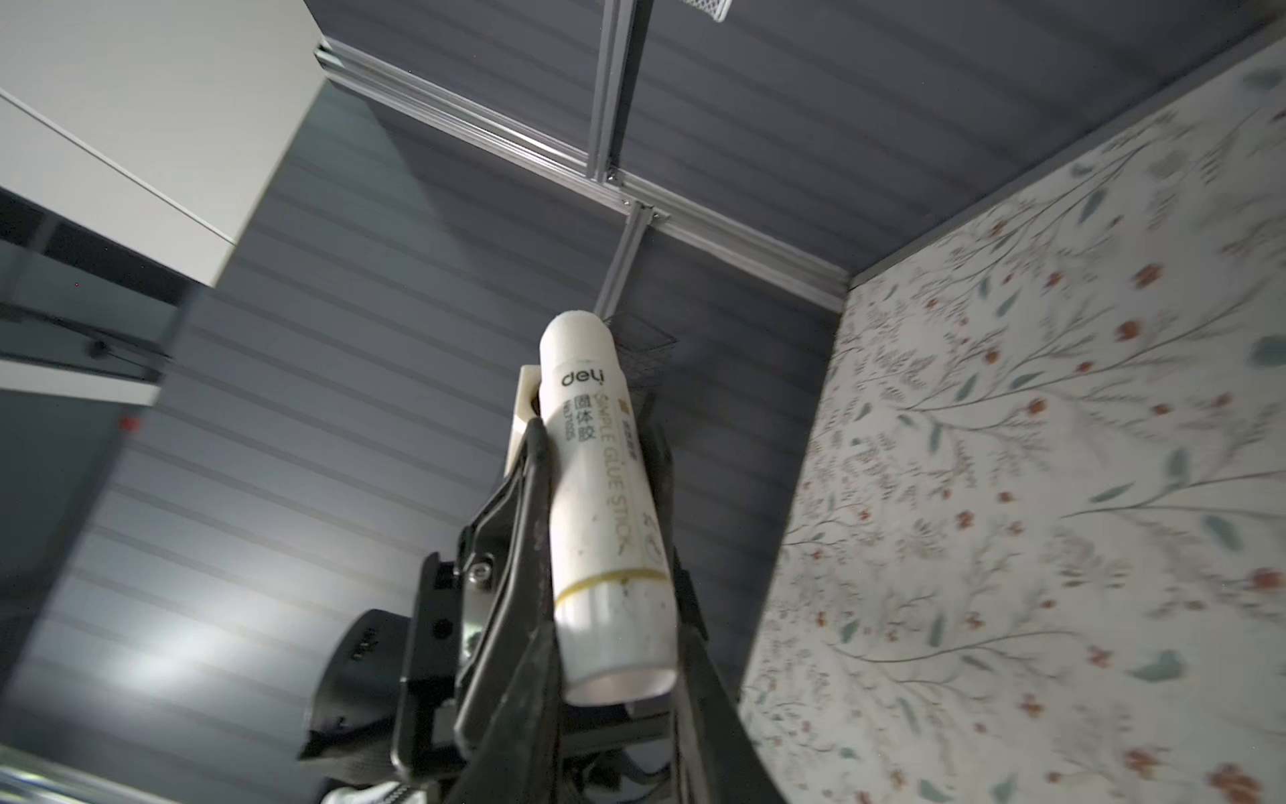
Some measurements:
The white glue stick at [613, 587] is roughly 2.3cm across.
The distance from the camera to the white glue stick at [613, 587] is 8.5cm.
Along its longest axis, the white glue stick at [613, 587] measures 9.1cm.
